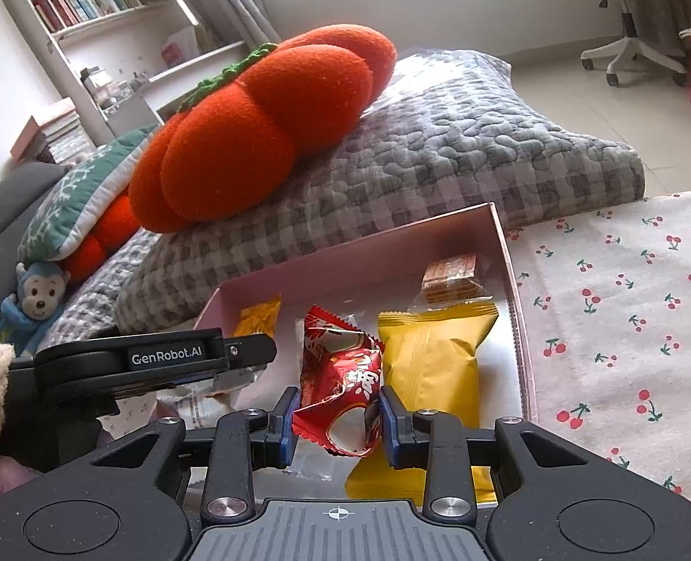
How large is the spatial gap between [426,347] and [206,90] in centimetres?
38.2

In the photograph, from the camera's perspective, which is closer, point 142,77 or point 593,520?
point 593,520

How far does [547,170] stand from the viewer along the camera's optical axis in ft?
0.87

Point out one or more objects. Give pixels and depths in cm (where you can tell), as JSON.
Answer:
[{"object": "small clear-wrapped brown biscuit pack", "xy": [452, 273]}, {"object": "yellow pouch", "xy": [429, 359], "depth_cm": 17.9}, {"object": "crumpled red candy wrapper", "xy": [339, 385], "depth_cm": 12.9}, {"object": "cherry-print cloth", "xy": [646, 308], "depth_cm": 17.5}]

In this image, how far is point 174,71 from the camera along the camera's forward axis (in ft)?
4.09

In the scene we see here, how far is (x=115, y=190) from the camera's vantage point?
26.18 inches

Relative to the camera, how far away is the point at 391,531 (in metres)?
0.05

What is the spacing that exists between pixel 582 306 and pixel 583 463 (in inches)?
6.74

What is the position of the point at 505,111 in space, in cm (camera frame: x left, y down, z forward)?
(-14.8, -15.9, 31.0)

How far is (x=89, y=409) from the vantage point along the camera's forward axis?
120 mm

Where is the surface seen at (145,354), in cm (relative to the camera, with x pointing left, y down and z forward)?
(7.5, 2.7, 12.7)

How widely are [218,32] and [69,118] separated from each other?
1.20 metres

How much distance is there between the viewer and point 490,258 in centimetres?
25.6

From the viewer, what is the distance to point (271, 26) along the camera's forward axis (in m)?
1.78

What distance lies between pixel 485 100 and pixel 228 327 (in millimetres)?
339

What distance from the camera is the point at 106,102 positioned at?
1.27 meters

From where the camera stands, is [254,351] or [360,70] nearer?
[254,351]

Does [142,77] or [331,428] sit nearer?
[331,428]
